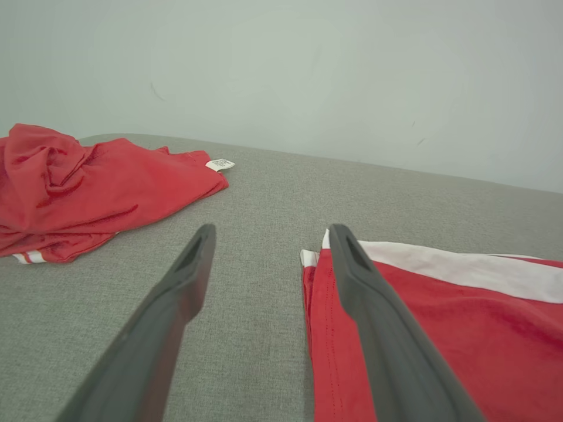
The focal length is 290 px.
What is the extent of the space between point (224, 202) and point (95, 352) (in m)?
0.177

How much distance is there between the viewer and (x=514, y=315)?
0.229 metres

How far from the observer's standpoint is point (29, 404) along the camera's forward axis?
162 mm

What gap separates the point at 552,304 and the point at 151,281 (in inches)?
13.40

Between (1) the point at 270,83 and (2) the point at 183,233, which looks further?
(1) the point at 270,83

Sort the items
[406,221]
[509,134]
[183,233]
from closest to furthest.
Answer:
[183,233]
[406,221]
[509,134]

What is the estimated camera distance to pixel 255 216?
30.4 centimetres

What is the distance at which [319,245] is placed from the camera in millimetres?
284

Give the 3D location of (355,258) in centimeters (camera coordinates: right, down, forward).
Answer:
(2.2, 1.4, 8.9)

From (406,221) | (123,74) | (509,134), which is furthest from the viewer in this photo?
(509,134)

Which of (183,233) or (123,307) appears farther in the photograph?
(183,233)

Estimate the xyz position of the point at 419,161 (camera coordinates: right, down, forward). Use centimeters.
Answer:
(30.3, -11.0, 64.4)

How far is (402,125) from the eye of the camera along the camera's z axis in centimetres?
59.5

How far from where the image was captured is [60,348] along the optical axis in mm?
185

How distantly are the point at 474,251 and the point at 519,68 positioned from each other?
1.455ft

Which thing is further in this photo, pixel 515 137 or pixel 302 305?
pixel 515 137

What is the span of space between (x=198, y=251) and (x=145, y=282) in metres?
0.162

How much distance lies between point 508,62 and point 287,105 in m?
0.415

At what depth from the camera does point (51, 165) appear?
0.764ft

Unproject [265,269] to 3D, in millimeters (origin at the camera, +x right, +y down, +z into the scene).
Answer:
(-14, 51, 253)

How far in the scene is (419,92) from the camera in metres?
0.555

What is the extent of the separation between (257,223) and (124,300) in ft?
0.452

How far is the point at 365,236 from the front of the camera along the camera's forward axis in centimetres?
30.4
